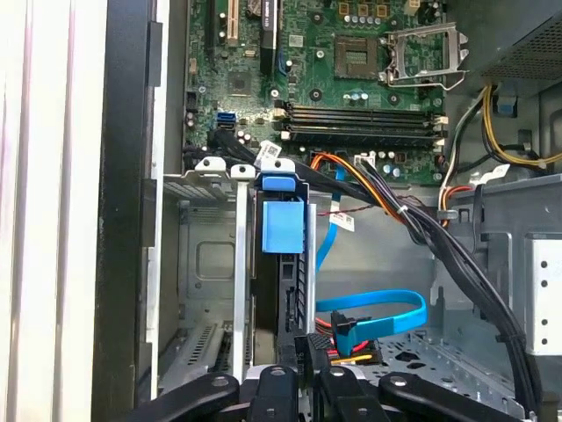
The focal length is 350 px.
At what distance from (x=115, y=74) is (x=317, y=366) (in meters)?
0.15

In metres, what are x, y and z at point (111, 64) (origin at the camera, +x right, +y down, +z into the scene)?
(-0.077, -0.070, 0.158)

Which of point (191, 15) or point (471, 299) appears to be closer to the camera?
point (471, 299)

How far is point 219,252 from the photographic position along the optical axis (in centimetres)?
32.9

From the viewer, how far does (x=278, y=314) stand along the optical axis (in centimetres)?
18.2

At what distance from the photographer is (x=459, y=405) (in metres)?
0.10

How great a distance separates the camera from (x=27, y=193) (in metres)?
0.32

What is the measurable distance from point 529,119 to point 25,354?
53.8cm

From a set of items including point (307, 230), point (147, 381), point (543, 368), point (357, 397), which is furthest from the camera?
point (543, 368)

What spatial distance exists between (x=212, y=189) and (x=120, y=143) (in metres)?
0.09

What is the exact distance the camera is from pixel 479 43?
293 mm

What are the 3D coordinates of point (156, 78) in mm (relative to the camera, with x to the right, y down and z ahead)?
(-58, -65, 164)

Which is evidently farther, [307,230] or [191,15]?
[191,15]

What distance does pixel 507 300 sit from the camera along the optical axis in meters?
0.25

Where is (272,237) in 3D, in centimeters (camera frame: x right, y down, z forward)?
(-0.3, 1.1, 17.7)

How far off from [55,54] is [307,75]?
0.793 feet

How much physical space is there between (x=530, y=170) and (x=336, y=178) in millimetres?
180

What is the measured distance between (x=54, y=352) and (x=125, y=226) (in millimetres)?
243

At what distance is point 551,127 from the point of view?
34.0 centimetres

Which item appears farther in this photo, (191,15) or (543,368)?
(191,15)

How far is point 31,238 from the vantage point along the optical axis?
1.045 feet

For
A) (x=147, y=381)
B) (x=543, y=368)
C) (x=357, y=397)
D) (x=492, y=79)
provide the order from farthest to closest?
(x=492, y=79), (x=543, y=368), (x=147, y=381), (x=357, y=397)

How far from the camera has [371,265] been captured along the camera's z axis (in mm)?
343
